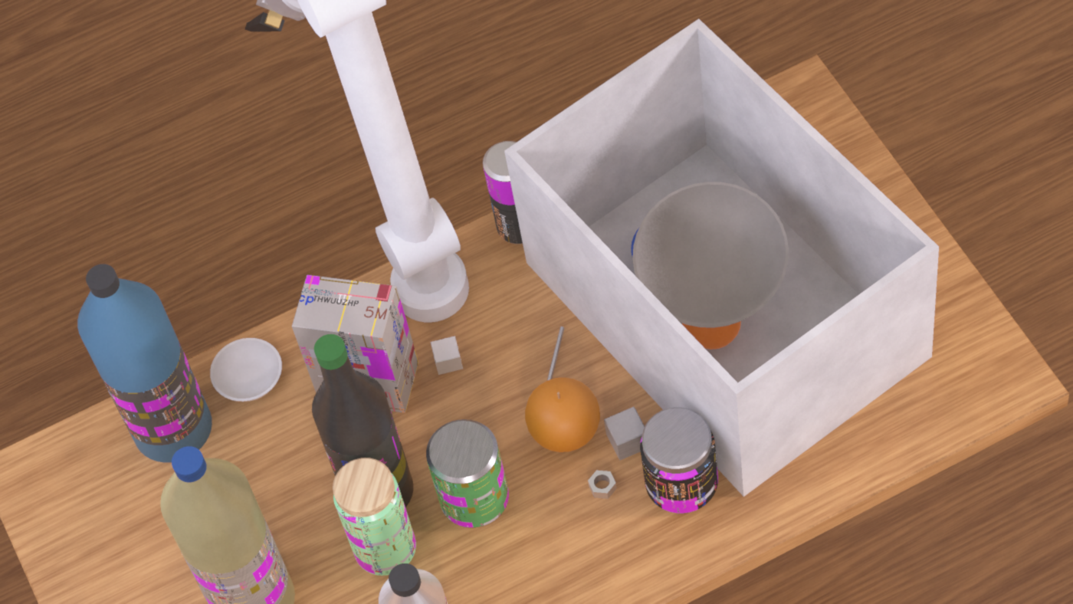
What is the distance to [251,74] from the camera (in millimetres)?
3906

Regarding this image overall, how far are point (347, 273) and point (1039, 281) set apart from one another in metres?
1.010

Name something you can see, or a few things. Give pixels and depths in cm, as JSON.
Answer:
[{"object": "can", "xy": [467, 473], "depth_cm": 252.2}, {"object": "hex key", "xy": [556, 353], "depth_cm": 270.6}]

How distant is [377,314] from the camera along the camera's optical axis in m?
2.570

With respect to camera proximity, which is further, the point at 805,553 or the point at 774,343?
the point at 805,553

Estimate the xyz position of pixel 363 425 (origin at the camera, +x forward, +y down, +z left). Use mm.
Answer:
(2464, 122, 171)

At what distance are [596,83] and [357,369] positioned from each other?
1300mm

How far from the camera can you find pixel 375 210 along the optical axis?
12.295 ft

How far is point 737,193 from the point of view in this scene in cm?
264.8

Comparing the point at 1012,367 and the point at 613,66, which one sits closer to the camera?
the point at 1012,367

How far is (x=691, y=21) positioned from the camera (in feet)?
12.700

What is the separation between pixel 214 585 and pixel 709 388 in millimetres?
530

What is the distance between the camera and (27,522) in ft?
8.761

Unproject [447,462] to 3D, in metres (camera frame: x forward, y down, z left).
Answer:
(2.530, 0.163, 0.090)

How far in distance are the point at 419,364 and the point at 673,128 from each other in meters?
0.384

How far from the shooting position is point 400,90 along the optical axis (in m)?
3.860

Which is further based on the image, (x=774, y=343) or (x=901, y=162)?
(x=901, y=162)

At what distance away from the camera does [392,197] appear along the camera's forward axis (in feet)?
8.484
